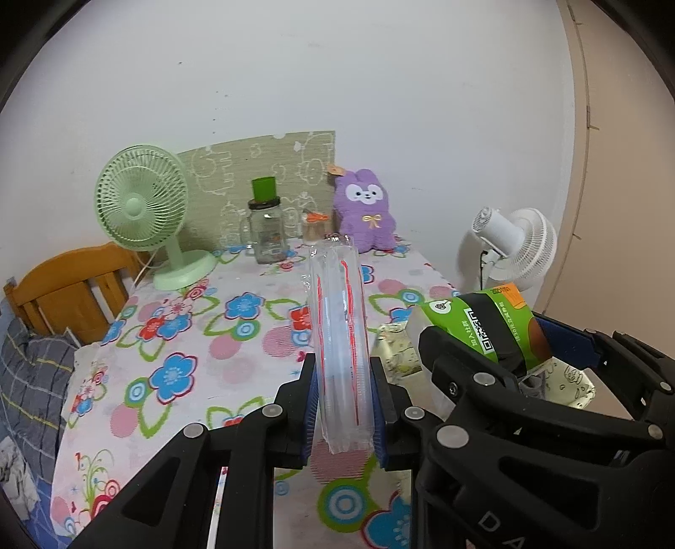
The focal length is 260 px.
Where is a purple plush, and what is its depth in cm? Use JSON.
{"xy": [362, 201], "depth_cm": 56.9}
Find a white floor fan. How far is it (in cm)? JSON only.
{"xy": [521, 241], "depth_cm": 62.4}
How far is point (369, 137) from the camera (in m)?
0.58
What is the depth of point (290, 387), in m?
0.09
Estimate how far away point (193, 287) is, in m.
0.49
